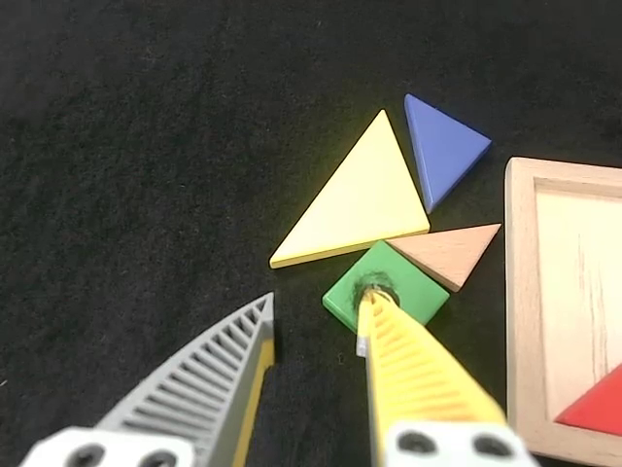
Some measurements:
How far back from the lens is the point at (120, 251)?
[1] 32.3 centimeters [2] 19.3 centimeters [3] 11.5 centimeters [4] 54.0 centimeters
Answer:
[2]
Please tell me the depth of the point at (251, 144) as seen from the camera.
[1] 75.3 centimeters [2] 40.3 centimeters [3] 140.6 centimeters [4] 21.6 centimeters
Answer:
[4]
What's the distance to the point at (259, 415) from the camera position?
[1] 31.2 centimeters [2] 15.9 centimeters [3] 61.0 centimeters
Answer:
[2]
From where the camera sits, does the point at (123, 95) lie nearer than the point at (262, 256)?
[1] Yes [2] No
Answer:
[2]
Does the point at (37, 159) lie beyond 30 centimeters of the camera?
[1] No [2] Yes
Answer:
[1]
